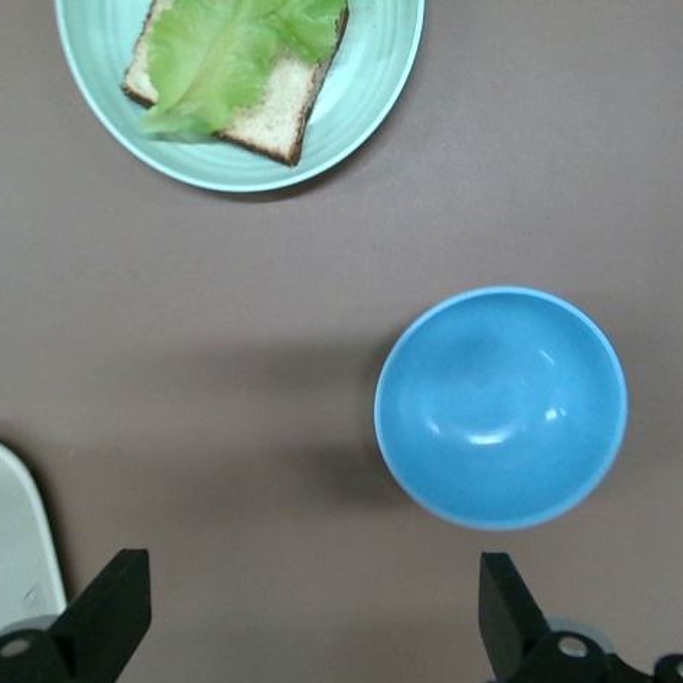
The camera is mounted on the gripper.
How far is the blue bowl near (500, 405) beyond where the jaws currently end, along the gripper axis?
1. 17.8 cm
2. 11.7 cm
1
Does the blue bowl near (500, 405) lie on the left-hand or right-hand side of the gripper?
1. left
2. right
2
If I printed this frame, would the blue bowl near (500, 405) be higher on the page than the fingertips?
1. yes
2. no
1
